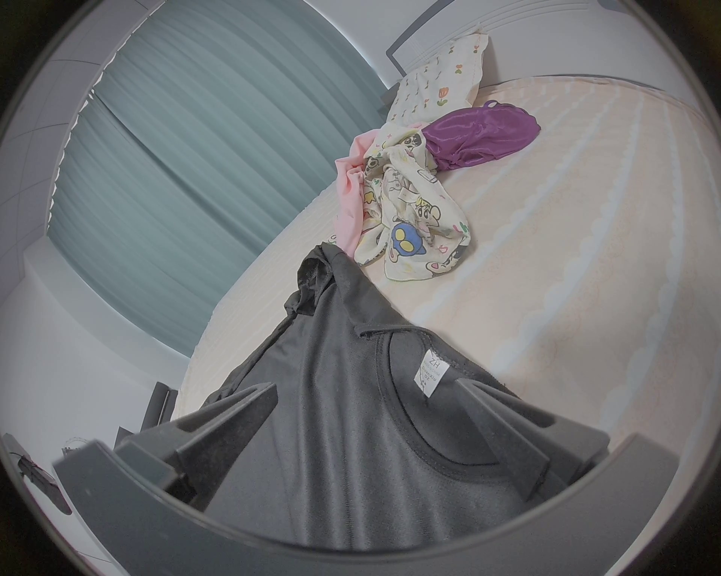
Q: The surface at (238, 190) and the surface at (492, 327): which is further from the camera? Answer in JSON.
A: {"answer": "surface at (238, 190)"}
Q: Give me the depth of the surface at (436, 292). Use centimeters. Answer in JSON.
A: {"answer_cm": 17.8}
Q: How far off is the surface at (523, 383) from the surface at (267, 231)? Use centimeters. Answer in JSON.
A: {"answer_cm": 166.3}
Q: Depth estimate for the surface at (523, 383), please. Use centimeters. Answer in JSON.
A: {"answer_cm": 9.3}
